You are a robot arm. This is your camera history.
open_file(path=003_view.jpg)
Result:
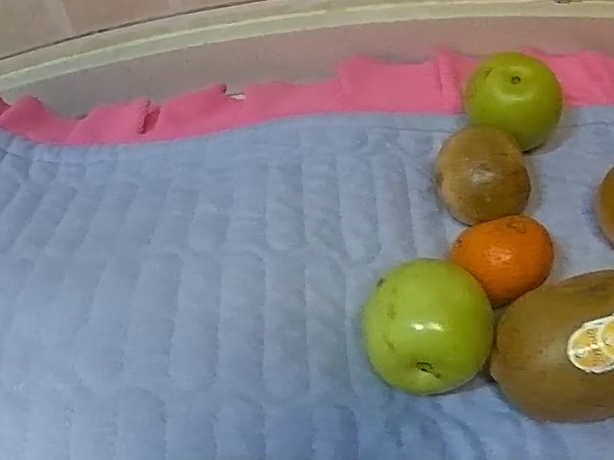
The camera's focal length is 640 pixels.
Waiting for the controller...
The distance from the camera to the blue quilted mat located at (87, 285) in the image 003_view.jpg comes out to 21.8cm.
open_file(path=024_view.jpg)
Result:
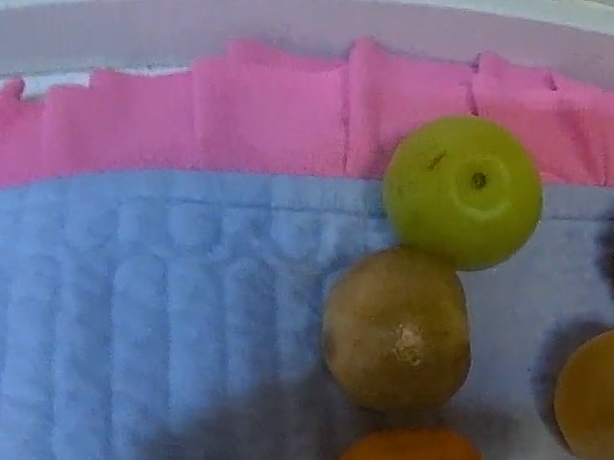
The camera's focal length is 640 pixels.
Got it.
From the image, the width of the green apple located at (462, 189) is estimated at 4.4cm.
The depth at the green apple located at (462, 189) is 16.4cm.
